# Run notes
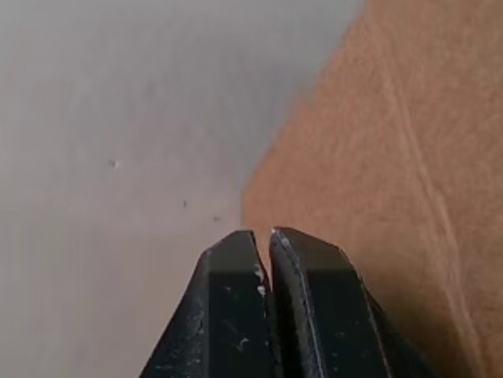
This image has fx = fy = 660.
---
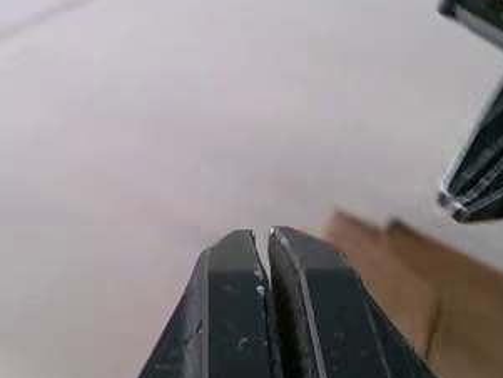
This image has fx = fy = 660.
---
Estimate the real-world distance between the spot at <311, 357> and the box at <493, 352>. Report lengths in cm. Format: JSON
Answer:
{"estimate_cm": 11.3}
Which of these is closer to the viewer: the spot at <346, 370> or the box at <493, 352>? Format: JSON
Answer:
{"estimate": "spot at <346, 370>"}
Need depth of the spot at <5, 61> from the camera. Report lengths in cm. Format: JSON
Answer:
{"estimate_cm": 29.5}
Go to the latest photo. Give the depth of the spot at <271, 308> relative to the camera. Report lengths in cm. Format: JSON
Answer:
{"estimate_cm": 7.4}
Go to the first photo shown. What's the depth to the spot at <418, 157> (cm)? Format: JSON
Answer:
{"estimate_cm": 9.3}
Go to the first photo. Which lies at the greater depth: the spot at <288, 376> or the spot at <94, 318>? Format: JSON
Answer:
{"estimate": "spot at <94, 318>"}
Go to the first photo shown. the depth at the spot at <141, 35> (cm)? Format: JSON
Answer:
{"estimate_cm": 17.1}
